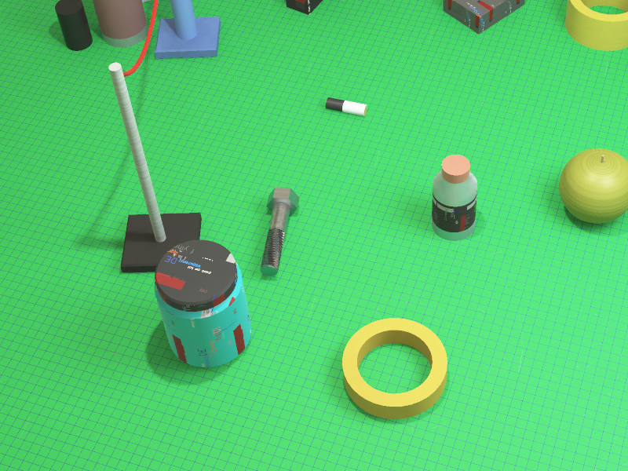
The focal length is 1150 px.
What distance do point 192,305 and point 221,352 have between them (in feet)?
0.276

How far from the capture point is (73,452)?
3.750ft

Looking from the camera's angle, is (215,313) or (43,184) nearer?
(215,313)

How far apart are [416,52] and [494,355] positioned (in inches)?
18.49

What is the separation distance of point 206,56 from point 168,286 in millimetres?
469

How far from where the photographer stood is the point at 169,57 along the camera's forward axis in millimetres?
1501

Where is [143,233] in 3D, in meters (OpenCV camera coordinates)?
(-0.193, -0.002, 1.298)

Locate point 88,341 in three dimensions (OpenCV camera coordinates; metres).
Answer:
(-0.241, 0.114, 1.227)

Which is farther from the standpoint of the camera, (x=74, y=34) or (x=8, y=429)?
(x=74, y=34)

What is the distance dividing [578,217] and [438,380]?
0.267m

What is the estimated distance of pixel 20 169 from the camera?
1.395 metres

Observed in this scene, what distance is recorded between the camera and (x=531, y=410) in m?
1.139

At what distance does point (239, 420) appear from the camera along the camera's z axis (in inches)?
45.42

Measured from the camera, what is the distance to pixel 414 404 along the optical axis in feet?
3.698

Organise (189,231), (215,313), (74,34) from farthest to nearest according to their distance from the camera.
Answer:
1. (74,34)
2. (189,231)
3. (215,313)

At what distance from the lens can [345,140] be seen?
1.390 m

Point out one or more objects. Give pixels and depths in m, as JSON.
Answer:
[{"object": "bottle", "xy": [454, 199], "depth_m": 1.228}, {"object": "cylinder", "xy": [74, 24], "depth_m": 1.492}, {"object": "battery", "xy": [346, 106], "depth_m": 1.409}]

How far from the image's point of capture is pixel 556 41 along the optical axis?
58.09 inches
